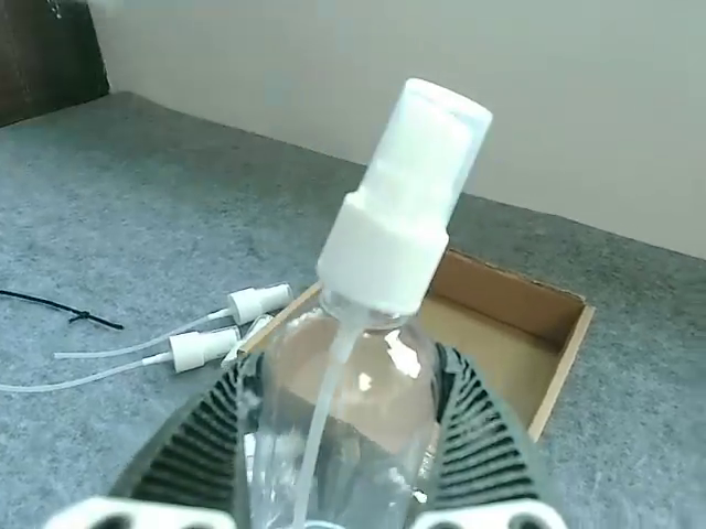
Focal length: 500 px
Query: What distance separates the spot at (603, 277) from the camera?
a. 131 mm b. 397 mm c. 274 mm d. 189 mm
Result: b
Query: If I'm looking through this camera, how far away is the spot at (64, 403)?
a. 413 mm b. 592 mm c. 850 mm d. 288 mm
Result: d
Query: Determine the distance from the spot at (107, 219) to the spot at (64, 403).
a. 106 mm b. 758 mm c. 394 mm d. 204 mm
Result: d
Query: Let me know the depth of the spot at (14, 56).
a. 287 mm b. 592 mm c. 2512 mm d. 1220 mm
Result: b
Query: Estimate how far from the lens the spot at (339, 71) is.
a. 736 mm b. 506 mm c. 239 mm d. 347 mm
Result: b
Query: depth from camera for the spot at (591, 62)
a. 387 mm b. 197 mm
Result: a
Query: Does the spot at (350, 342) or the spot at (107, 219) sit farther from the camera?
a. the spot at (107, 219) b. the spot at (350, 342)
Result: a
